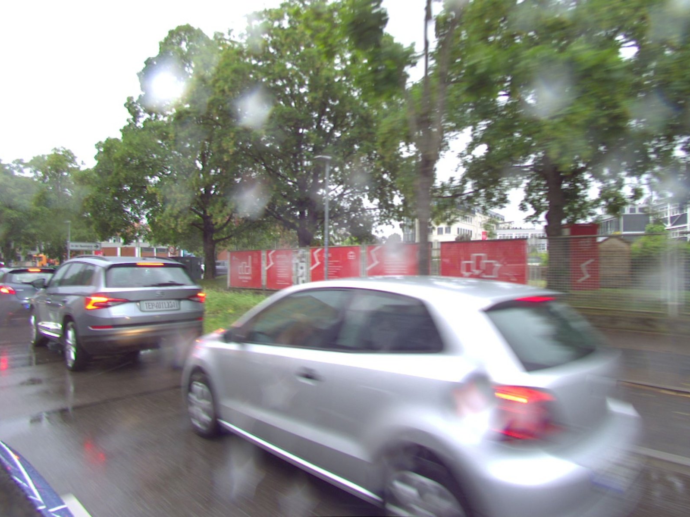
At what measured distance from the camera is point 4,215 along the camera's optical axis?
102 ft

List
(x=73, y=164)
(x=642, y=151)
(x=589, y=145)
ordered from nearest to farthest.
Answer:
1. (x=589, y=145)
2. (x=642, y=151)
3. (x=73, y=164)

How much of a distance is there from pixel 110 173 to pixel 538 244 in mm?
18531

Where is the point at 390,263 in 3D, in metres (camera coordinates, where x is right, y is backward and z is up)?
(1.30, -12.24, -0.13)

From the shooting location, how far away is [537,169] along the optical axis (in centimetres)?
1228

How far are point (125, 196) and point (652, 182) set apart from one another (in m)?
20.8

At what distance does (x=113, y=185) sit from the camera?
1984 cm

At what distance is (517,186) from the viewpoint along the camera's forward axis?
15943 mm

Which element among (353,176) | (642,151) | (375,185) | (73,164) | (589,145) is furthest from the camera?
(73,164)

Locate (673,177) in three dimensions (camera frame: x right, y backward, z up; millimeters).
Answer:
(10242, -12957, 2447)

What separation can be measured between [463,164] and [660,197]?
7.13 m

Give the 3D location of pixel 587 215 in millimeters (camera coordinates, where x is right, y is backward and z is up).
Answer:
(9409, -16268, 1631)

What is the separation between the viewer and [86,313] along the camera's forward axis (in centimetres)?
588

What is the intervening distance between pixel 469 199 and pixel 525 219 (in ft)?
12.7

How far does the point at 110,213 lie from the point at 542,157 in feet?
58.7

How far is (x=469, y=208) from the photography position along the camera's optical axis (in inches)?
555

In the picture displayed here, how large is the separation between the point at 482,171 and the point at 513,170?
2.16m

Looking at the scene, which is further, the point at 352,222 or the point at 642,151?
the point at 352,222

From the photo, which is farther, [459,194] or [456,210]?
[456,210]

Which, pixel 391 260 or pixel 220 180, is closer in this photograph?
pixel 391 260

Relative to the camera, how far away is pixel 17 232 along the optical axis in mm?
32707

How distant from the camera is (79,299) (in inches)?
240

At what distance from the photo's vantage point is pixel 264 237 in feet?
105
